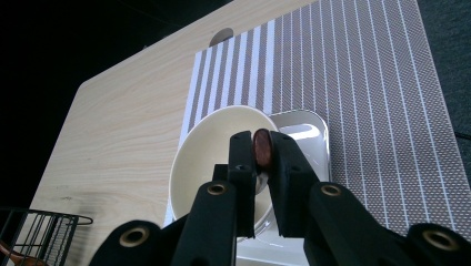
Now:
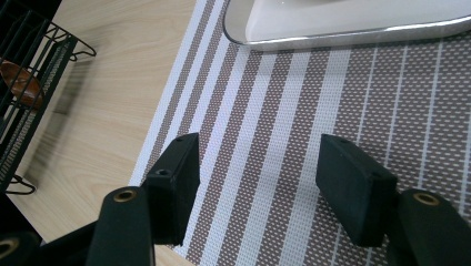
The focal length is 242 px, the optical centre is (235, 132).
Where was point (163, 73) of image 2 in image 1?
hidden
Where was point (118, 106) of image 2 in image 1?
out of view
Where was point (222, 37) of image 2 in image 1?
hidden
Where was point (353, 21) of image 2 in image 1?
[264, 246]
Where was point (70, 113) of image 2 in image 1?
out of view
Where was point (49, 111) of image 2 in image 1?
out of view
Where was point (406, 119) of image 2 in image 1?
out of view
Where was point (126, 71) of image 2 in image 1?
hidden
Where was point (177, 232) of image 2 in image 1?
on the gripper
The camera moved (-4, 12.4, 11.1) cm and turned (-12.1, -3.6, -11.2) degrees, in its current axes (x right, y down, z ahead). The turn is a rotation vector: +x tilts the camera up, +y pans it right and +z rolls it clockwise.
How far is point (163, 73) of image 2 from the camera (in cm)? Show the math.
In image 1: hidden, so can't triangulate
Depth by eye ≈ 22.5 cm
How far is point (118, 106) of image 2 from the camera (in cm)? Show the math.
In image 1: out of view, so can't triangulate
Depth by eye ≈ 25.2 cm
